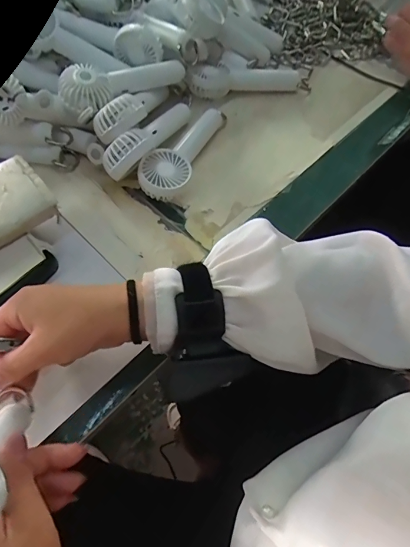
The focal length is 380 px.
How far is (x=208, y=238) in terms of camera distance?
0.41 meters

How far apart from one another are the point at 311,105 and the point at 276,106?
1.84 inches

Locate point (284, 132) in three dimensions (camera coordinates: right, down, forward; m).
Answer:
(0.102, -0.179, 0.482)

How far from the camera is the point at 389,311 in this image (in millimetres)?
274

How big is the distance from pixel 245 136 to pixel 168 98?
0.11 m

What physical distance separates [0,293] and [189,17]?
14.72 inches

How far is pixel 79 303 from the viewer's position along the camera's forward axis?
267 mm

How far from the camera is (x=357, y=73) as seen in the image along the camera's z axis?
54.0 cm

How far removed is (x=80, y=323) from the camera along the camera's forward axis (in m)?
0.27

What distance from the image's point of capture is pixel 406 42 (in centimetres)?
51.1

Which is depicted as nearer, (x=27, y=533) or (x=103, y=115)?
(x=27, y=533)

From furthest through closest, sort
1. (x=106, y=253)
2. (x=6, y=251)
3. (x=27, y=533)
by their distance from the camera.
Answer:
(x=106, y=253)
(x=6, y=251)
(x=27, y=533)

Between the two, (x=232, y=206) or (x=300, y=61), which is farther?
(x=300, y=61)

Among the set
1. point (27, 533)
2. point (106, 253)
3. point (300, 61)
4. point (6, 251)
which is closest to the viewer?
point (27, 533)

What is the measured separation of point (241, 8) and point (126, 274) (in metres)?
0.46

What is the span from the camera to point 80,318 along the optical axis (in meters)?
0.27

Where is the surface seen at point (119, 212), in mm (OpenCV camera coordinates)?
(-93, -67, 414)

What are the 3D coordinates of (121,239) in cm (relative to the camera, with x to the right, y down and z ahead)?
(-8.8, -3.7, 40.2)

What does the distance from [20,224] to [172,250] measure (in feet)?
0.48

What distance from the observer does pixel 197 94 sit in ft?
1.59

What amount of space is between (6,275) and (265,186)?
0.942 feet

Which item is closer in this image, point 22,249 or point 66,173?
point 22,249

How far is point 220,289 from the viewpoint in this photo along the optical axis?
280 millimetres
